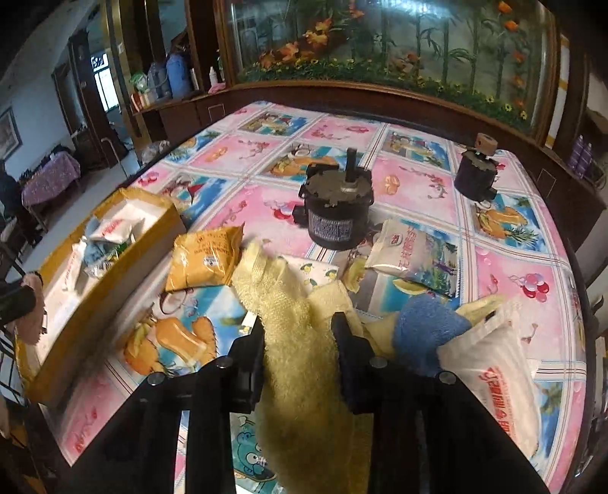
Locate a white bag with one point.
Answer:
(494, 372)

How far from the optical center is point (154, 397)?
0.182 feet

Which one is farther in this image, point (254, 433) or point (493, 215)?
point (493, 215)

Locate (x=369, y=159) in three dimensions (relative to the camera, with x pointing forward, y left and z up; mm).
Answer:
(338, -109, 156)

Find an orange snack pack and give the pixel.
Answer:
[201, 258]

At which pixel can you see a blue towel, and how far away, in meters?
(425, 330), 0.110 meters

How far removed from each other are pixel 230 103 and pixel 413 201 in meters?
1.449

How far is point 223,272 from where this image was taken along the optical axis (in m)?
0.191

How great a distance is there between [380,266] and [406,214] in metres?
0.096

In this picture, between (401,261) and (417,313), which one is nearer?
(417,313)

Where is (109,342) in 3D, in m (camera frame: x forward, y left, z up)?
(0.165, 0.193, -0.085)

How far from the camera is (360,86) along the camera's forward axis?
89.9cm

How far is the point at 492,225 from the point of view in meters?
0.235

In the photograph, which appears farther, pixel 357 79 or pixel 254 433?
pixel 357 79

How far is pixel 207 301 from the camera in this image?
195 mm

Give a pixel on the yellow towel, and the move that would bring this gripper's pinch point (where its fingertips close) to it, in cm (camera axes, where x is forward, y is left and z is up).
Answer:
[300, 380], offset (-3.8, 0.1, -1.6)

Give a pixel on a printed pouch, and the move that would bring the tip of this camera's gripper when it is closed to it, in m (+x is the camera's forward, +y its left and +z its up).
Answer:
[414, 258], offset (0.063, -0.100, 0.036)

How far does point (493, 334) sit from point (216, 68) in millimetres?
1718

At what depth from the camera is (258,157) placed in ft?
1.174

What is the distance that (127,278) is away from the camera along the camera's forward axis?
0.190 meters

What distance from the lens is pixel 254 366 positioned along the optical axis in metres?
0.081

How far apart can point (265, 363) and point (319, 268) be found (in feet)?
0.391
